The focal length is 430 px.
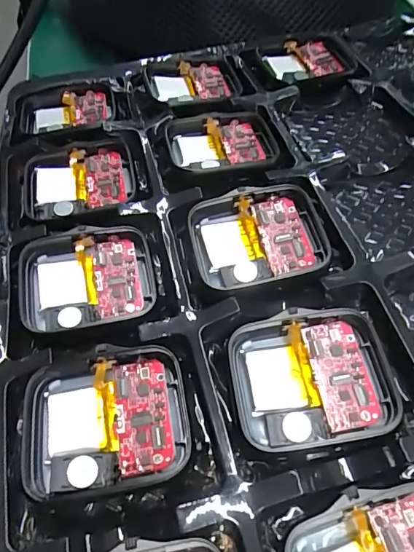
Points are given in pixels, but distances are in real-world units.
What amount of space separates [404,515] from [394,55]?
22.4 cm

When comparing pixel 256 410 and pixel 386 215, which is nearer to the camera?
pixel 256 410

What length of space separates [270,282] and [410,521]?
0.229 ft

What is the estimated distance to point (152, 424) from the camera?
115mm

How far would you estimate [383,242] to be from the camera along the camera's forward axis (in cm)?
14.8

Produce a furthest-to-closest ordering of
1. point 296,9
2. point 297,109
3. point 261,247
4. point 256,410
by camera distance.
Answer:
point 296,9 > point 297,109 > point 261,247 > point 256,410

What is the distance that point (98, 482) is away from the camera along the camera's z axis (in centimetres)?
10.6

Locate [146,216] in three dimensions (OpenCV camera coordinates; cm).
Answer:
(-2.2, -2.1, 15.5)

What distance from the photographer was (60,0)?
31.4 centimetres

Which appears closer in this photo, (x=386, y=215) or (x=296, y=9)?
(x=386, y=215)

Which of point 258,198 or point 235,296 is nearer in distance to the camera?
point 235,296

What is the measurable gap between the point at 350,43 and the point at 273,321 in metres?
0.184

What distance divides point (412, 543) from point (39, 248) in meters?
0.135

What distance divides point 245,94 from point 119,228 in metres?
0.091

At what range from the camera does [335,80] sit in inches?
7.98

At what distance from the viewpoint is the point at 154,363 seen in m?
0.124

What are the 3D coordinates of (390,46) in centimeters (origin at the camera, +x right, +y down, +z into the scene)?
(10.0, -12.5, 23.5)

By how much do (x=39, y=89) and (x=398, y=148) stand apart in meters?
0.167

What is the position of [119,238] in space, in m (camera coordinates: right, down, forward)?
(-0.031, -0.013, 0.151)

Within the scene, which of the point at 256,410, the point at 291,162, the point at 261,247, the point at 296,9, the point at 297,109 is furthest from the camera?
the point at 296,9

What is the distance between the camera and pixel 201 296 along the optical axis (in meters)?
0.135

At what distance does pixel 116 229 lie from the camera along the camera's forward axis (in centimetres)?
15.0

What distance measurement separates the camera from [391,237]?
150mm
